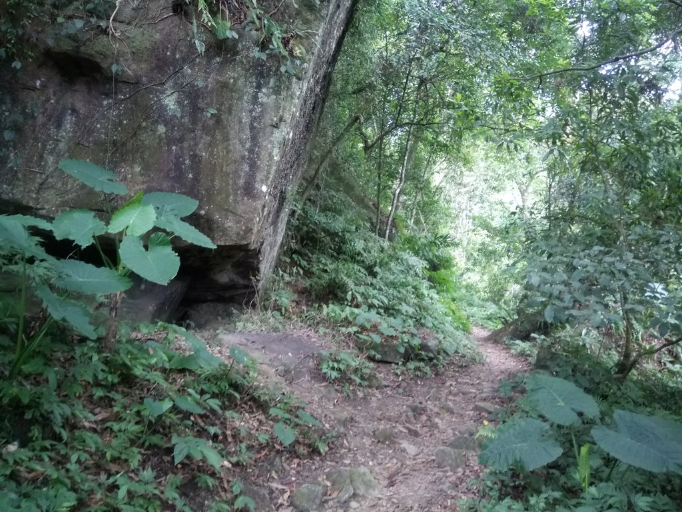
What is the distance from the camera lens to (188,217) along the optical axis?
198 inches

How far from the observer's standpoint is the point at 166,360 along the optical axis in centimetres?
380

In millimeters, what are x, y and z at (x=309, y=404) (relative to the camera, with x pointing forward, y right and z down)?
(4844, -311, 1457)

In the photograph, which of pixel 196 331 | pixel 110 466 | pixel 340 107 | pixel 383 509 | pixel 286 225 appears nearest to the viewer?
pixel 110 466

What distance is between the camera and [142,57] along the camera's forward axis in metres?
5.09

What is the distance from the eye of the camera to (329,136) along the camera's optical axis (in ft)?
29.1

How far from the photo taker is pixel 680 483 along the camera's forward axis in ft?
10.4

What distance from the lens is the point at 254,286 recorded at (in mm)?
6203

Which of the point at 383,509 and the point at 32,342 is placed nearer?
the point at 32,342

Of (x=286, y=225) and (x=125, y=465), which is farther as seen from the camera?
(x=286, y=225)

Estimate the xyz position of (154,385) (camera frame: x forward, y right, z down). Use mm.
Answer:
(3590, -1357, 939)

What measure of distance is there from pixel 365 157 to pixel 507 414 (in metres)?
6.49

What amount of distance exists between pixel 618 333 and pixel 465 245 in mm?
10859

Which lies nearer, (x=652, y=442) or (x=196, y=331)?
(x=652, y=442)

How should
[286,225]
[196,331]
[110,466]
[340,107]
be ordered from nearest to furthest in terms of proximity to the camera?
[110,466]
[196,331]
[286,225]
[340,107]

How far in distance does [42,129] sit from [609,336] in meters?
8.86

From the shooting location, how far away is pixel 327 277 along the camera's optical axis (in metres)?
7.52

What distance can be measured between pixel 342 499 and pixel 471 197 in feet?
55.2

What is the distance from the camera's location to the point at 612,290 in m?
4.63

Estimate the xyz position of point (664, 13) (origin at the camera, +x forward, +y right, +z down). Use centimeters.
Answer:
(607, 399, -299)

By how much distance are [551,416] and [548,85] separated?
16.5ft

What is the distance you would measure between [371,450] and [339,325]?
244 cm

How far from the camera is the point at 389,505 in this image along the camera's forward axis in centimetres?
365
